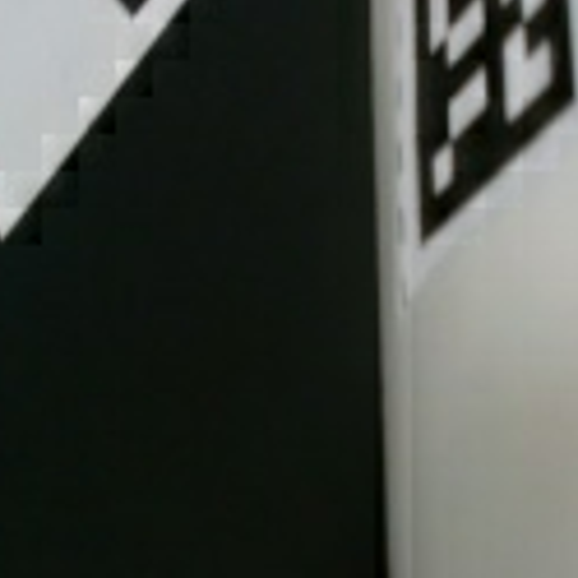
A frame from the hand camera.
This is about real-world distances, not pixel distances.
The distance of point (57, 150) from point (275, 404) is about 3.6 inches.
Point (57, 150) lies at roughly 8.9 inches from the camera.
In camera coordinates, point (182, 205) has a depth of 8.0 inches.
